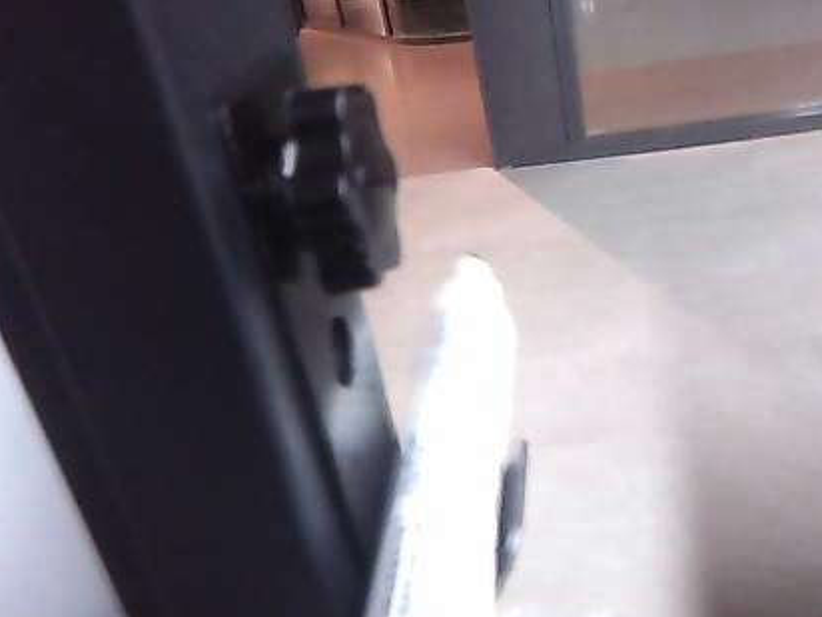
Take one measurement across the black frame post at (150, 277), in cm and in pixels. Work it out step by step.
Actual span: about 4.5 cm
Edges: (5, 342), (393, 169)
Span in the image = sqrt((393 - 5)^2 + (342 - 169)^2) = 425 px
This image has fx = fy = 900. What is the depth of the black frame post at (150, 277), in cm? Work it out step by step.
Distance = focal length * actual span / span in the image = 900 * 4.5 / 425 = 9.5 cm
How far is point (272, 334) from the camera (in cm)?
9.2
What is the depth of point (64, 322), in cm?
9.4
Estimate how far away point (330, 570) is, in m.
0.101
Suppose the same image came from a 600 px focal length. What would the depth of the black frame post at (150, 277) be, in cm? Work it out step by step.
Distance = focal length * actual span / span in the image = 600 * 4.5 / 425 = 6.4 cm
